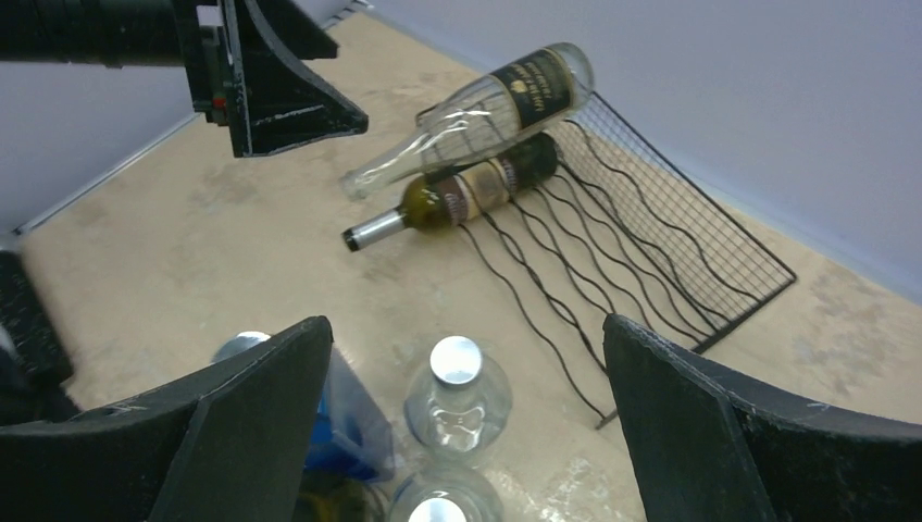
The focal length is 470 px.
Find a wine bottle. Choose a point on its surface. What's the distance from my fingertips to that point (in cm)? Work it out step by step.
Where the fingertips would meet: pixel (463, 351), depth ≈ 14.8 cm
Wine bottle: pixel (500, 109), depth ≈ 49.6 cm
Ahead = object depth - fingertip depth = 49.6 - 14.8 = 34.8 cm
Right of the fingertips ≈ 3.4 cm
Down from the fingertips ≈ -19.2 cm
Total distance = sqrt(ahead^2 + right^2 + down^2) = sqrt(34.8^2 + 3.4^2 + (-19.2)^2) = 39.9 cm
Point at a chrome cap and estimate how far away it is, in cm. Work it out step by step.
Position in the image: (456, 358)
Edges: (430, 360), (482, 360)
Apparent size = 482 - 430 = 52 px
True size ≈ 3.3 cm
Distance from the camera = focal length * true size / apparent size = 470 * 3.3 / 52 = 29.8 cm
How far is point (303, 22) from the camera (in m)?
0.338
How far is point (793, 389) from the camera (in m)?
0.530
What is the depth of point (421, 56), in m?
0.804
